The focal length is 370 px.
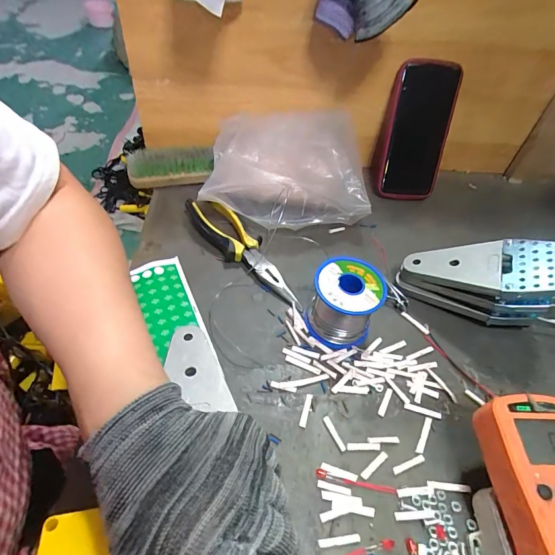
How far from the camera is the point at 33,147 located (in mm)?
272

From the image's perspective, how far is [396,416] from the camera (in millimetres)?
323

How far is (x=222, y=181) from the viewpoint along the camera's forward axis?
1.449ft

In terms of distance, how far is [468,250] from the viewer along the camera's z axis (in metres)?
0.392

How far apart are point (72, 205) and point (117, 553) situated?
0.803 feet

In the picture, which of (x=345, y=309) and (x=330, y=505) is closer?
(x=330, y=505)

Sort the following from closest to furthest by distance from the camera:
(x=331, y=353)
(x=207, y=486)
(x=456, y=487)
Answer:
(x=207, y=486) → (x=456, y=487) → (x=331, y=353)

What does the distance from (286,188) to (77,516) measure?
1.115 feet

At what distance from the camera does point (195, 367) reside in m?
0.316

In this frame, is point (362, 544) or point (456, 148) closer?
point (362, 544)

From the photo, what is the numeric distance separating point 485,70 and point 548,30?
8.2 centimetres

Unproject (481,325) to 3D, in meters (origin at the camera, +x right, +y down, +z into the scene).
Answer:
(0.219, 0.051, 0.395)

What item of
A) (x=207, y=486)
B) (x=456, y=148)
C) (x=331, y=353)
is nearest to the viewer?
(x=207, y=486)

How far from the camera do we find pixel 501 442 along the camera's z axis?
0.241 metres

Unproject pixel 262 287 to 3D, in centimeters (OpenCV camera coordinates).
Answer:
(-1.6, 1.1, 40.5)

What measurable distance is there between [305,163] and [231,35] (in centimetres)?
17.5

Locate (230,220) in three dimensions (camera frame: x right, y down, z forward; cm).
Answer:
(-5.8, -7.1, 45.6)

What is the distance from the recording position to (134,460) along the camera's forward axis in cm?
19.9

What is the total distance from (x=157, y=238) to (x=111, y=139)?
191.9 centimetres

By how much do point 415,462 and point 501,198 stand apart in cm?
42.0

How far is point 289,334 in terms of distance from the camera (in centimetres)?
36.8

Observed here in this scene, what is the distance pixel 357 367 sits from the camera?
34.9 centimetres

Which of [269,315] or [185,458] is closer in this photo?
[185,458]
